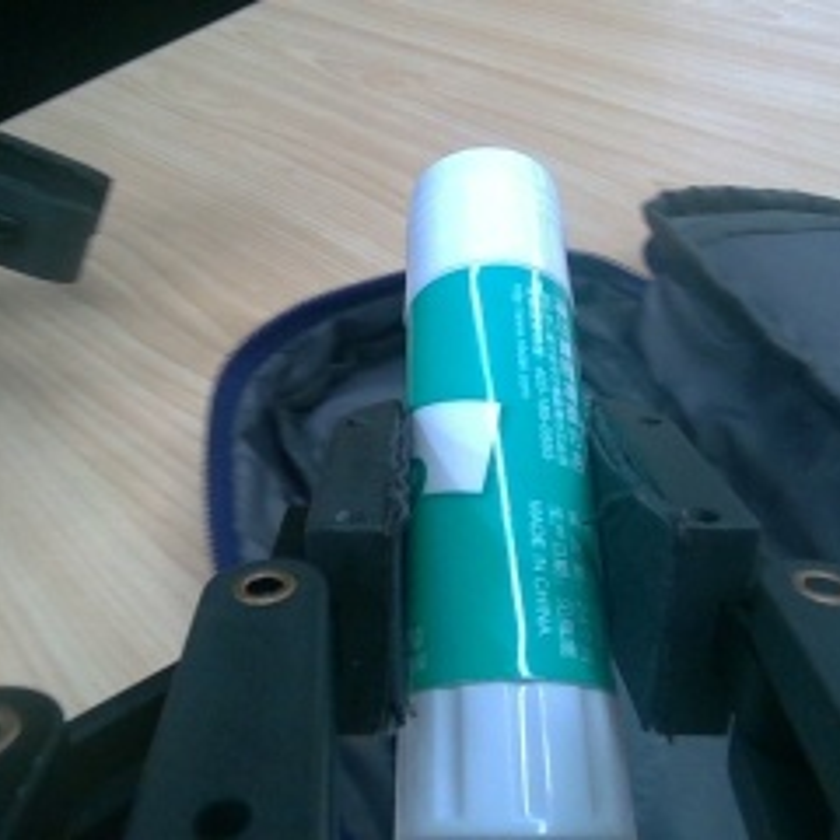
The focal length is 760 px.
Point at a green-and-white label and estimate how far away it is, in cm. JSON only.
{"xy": [502, 586], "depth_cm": 8.2}
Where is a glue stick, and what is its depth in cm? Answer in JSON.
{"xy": [509, 740], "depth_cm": 7.4}
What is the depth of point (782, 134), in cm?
32.6
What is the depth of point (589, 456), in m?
0.097
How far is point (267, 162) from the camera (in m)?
0.355
